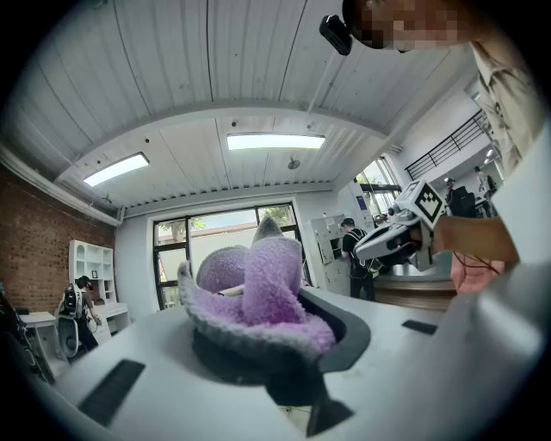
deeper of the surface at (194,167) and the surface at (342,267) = The surface at (342,267)
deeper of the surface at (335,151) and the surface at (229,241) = The surface at (229,241)
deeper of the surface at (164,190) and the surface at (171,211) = The surface at (171,211)
